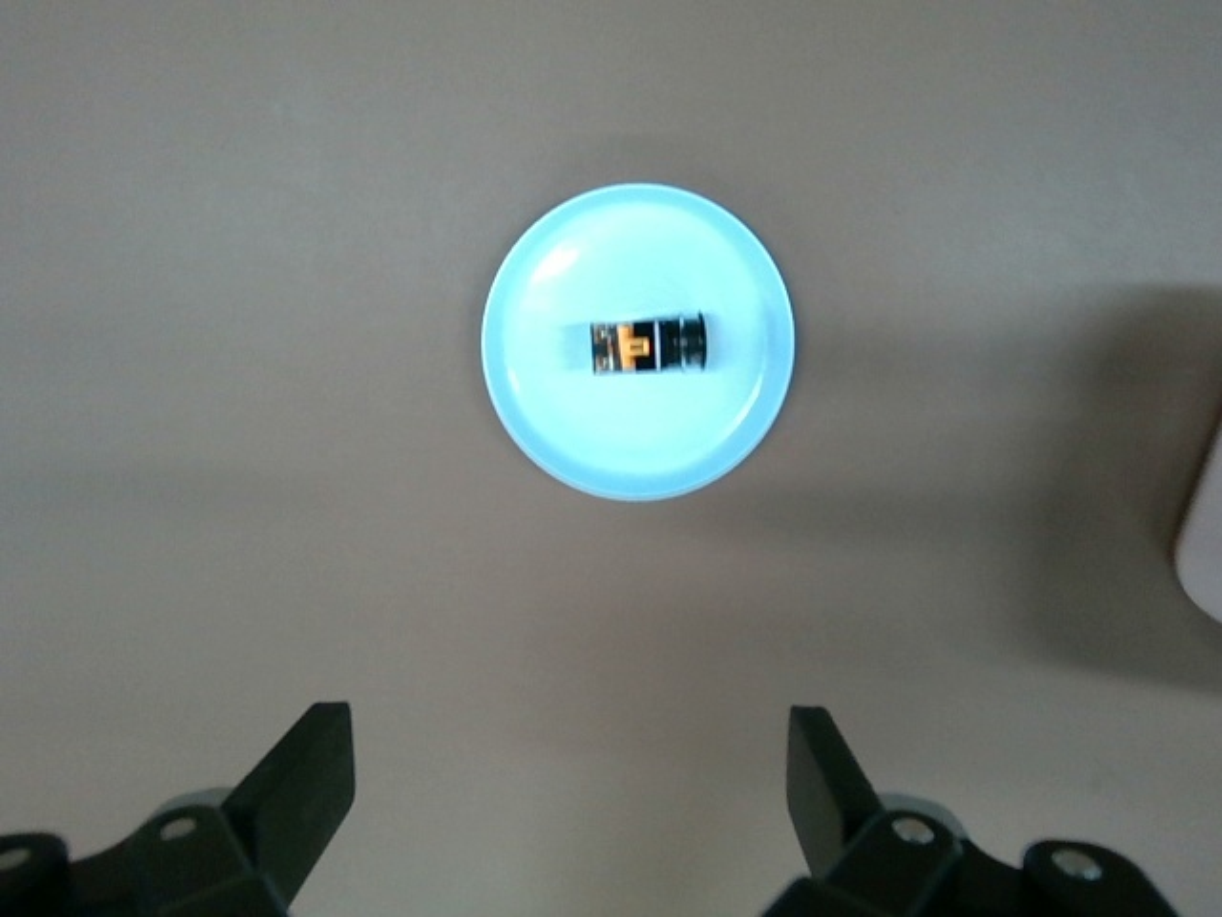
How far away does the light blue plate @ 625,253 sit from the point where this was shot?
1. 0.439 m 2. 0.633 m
1
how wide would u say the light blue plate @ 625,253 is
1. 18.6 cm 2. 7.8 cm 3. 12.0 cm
1
